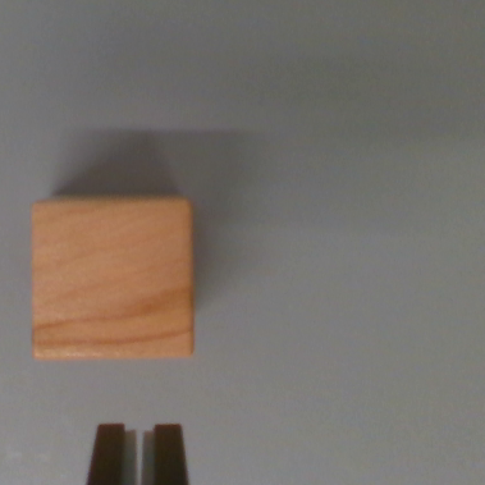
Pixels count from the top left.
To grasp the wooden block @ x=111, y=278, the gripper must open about 43 millimetres.
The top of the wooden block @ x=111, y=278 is 43 millimetres above the table.
